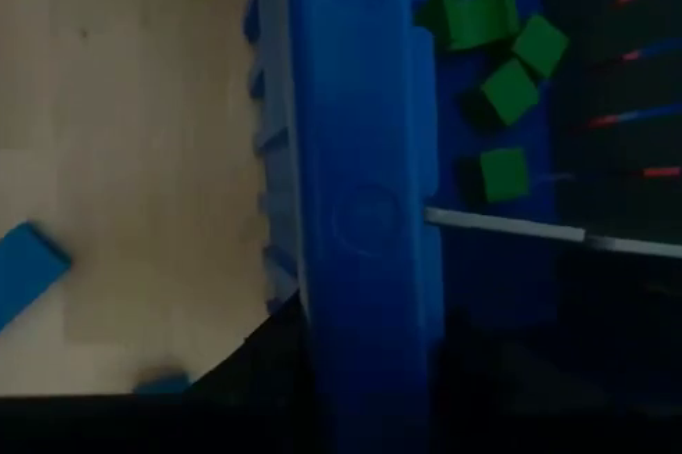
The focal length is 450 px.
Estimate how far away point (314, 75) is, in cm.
7.0
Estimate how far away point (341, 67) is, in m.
0.070
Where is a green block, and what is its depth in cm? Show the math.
Pixel: (542, 42)
Edges: (528, 66), (554, 25)
Apparent size = sqrt((554 - 528)^2 + (66 - 25)^2) = 49 px
True size: about 2.6 cm
Distance from the camera = focal length * true size / apparent size = 450 * 2.6 / 49 = 23.9 cm
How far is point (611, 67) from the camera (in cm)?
22.2
